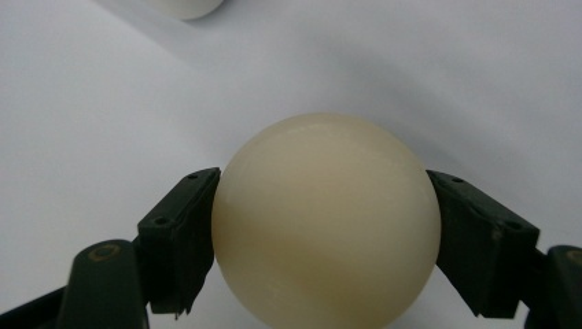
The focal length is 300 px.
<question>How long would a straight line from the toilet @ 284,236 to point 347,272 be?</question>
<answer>toilet not visible</answer>
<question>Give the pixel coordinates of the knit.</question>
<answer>not in frame</answer>
<question>Locate the round cream soap bar with one point.</question>
<answer>326,220</answer>
